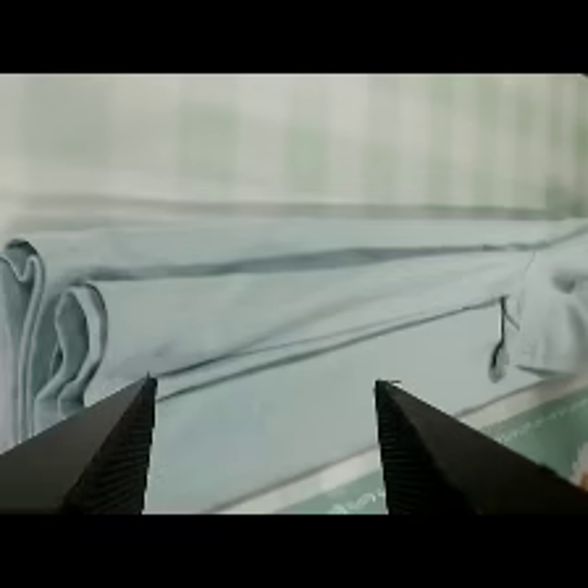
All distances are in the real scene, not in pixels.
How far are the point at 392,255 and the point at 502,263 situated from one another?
0.172 metres

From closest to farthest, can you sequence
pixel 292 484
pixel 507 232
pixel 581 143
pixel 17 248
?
1. pixel 17 248
2. pixel 292 484
3. pixel 507 232
4. pixel 581 143

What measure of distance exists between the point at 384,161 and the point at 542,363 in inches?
12.92

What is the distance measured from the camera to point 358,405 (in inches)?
16.93

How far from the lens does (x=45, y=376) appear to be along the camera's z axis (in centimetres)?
27.0

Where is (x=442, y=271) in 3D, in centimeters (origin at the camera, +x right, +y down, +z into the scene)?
(13.2, -2.6, 49.6)

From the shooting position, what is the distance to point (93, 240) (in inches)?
11.18

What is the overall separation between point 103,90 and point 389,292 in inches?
9.63

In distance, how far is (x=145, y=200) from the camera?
0.994 ft

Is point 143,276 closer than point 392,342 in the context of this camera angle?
Yes

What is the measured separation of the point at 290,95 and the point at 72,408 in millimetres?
214

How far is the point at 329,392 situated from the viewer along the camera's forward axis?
40.7cm

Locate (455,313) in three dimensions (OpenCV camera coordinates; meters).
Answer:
(0.148, 0.008, 0.515)

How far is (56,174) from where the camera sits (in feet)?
0.889

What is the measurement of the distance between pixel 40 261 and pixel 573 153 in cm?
59.9

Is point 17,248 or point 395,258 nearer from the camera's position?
point 17,248

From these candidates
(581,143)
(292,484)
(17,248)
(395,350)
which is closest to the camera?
(17,248)

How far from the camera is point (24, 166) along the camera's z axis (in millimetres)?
261

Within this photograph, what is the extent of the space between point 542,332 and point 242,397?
40.6 cm

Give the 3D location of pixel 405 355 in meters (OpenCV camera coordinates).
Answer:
(0.097, 0.038, 0.467)

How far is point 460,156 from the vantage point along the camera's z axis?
0.508m

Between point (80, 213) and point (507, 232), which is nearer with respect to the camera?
point (80, 213)

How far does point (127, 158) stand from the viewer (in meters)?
0.295
